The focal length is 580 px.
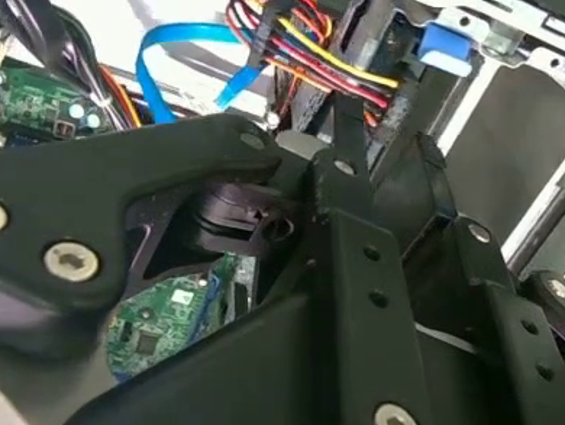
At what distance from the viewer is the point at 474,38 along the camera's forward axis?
0.174 metres

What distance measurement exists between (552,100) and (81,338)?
0.713 ft

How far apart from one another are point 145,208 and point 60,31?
0.153 metres

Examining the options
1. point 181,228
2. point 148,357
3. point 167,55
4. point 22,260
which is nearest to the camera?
point 22,260

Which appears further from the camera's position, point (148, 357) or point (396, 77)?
point (148, 357)

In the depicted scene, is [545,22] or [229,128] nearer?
[229,128]

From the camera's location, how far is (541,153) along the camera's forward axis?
0.226 meters

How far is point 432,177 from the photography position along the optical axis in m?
0.133

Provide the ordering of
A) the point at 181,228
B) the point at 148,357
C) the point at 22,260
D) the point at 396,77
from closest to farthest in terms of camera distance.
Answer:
the point at 22,260
the point at 181,228
the point at 396,77
the point at 148,357

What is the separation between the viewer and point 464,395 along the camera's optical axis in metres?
0.081

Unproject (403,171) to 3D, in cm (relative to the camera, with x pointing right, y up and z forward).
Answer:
(3.1, 1.0, 14.5)

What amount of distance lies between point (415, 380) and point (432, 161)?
81 mm

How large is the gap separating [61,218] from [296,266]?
4.2 centimetres

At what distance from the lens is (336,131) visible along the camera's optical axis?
132mm

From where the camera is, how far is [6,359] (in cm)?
6.8

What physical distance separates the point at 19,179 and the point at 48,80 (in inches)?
10.83

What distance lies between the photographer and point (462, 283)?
0.103m

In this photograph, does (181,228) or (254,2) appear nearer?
(181,228)

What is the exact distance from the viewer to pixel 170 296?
422mm

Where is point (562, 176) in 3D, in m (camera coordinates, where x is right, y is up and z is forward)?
(0.099, 0.013, 0.195)

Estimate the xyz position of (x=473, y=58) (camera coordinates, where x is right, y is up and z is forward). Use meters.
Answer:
(0.065, 0.052, 0.188)

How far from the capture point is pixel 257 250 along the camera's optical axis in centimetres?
11.1

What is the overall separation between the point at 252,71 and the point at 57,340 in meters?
0.217
